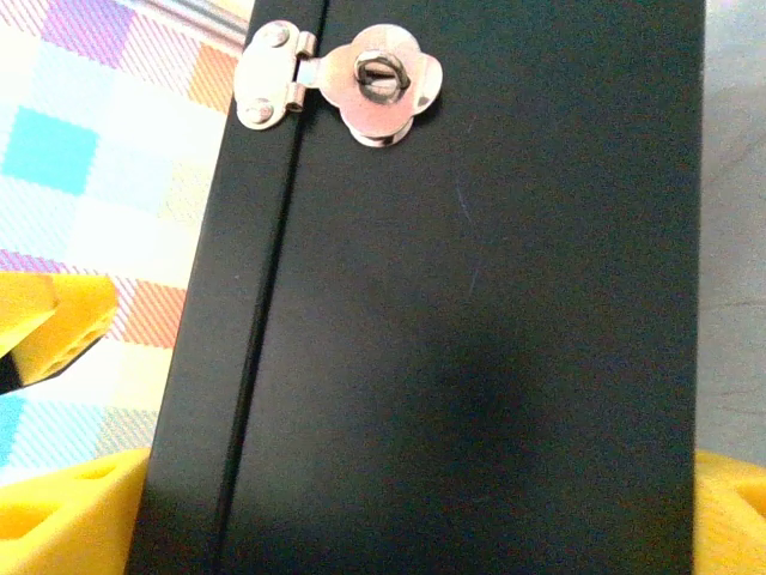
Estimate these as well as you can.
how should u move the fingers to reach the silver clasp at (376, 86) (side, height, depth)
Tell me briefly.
0.1 inches to the left, 2.7 inches up and 1.0 inches forward.
